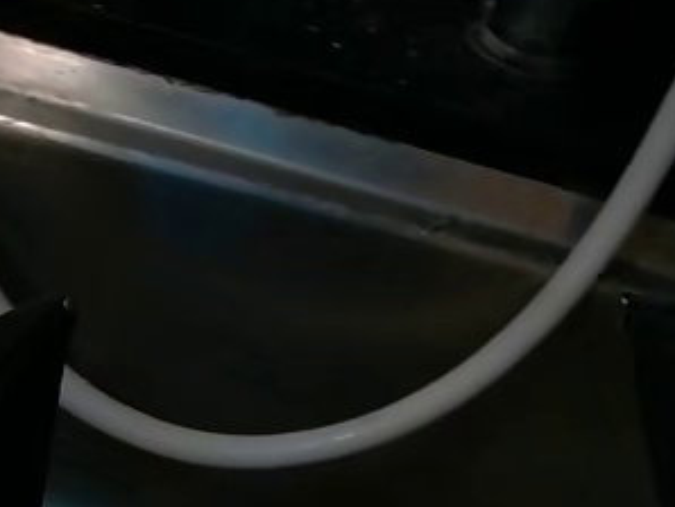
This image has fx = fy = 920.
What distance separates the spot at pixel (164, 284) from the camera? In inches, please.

around 12.6 in

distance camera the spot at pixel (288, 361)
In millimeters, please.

around 334 mm

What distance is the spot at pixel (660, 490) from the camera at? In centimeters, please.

around 10.3 cm

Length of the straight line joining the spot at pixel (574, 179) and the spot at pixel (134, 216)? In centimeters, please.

around 14.7 cm

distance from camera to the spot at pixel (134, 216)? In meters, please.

around 0.306 m

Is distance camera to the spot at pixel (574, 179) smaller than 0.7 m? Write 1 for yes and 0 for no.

1

